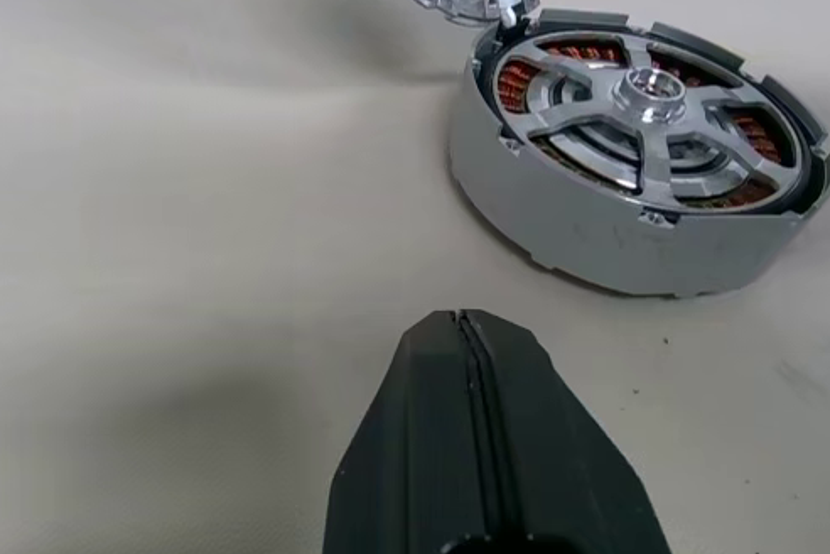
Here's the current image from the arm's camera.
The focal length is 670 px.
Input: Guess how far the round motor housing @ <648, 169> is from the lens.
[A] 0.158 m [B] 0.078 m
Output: A
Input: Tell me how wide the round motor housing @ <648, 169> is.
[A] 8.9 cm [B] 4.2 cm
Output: A
